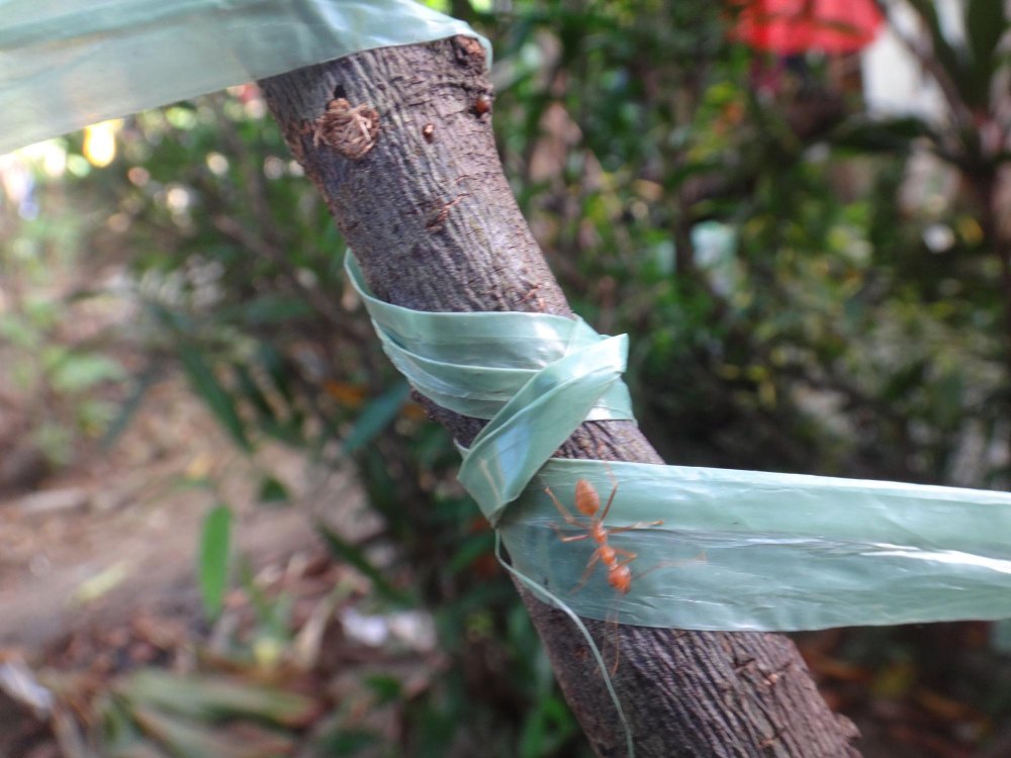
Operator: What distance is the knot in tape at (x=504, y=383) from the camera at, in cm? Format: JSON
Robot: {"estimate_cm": 10.6}
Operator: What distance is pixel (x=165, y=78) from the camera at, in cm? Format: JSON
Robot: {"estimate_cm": 11.0}
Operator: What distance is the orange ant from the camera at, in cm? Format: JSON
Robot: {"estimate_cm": 10.4}
